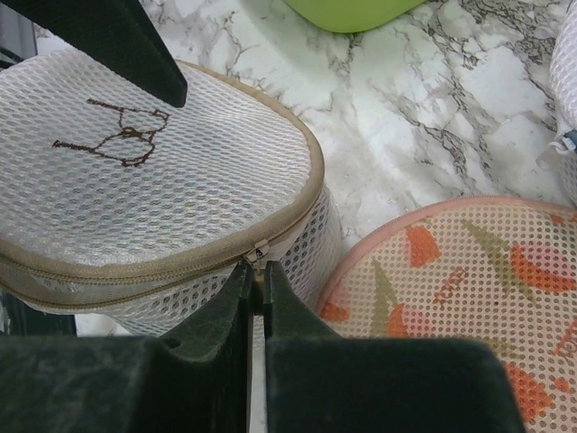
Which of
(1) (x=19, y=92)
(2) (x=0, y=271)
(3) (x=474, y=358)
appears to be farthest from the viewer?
(1) (x=19, y=92)

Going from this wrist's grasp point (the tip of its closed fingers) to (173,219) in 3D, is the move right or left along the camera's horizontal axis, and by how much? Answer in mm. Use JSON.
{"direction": "left", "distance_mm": 28}

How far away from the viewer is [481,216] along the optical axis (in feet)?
0.658

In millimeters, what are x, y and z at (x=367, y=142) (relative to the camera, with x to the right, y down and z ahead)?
(56, -53, 283)

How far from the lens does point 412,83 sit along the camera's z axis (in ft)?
0.951

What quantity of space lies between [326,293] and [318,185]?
0.242ft

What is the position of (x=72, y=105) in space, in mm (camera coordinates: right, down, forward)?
(-89, -46, 158)

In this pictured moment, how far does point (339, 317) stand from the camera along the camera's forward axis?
0.203 meters

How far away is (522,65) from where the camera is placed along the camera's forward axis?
0.889 feet

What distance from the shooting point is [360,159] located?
0.280 meters

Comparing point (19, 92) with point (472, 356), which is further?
point (19, 92)

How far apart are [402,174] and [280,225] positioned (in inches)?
6.09

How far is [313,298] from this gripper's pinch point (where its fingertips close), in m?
0.064

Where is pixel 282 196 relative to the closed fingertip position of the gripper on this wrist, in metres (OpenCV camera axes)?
(0.009, -0.027, -0.003)

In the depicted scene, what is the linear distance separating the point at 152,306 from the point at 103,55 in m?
0.084

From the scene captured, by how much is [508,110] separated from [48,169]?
0.269 m

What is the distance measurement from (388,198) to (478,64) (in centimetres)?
11.9

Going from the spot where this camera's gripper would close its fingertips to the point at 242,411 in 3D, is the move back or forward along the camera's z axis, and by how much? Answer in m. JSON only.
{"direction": "back", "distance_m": 0.068}

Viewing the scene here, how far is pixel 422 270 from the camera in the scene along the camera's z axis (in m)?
0.202

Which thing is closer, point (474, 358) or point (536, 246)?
point (474, 358)

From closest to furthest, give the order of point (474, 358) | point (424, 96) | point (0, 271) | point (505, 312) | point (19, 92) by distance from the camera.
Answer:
1. point (474, 358)
2. point (0, 271)
3. point (19, 92)
4. point (505, 312)
5. point (424, 96)

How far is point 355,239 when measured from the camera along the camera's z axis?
0.259 m

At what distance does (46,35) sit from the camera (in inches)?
17.69

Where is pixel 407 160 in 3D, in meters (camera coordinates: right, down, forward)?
(0.081, -0.039, 0.269)

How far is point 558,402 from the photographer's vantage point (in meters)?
0.155

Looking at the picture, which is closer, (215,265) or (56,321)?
(215,265)

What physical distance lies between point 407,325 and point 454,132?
14.2 centimetres
